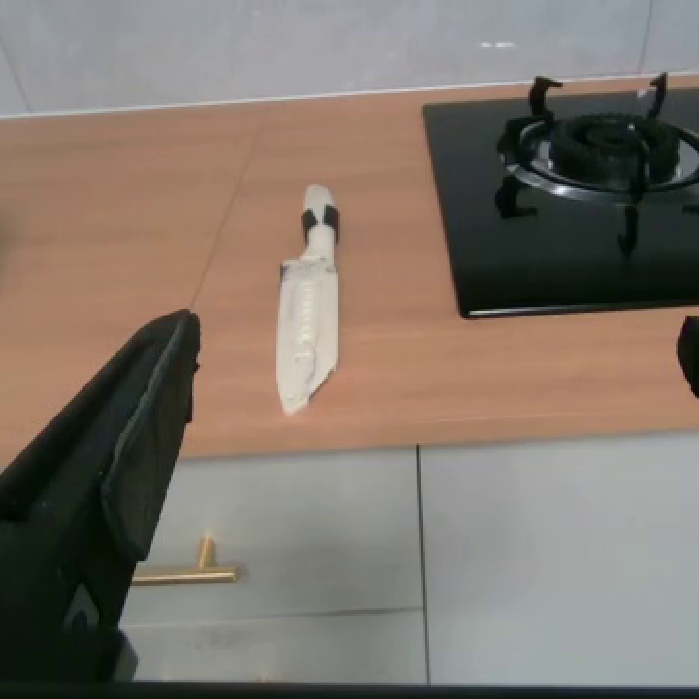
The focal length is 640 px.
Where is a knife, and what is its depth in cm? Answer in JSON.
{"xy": [305, 299], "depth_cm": 43.6}
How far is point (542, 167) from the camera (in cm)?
58.6
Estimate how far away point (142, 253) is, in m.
0.512
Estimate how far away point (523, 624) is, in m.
0.618
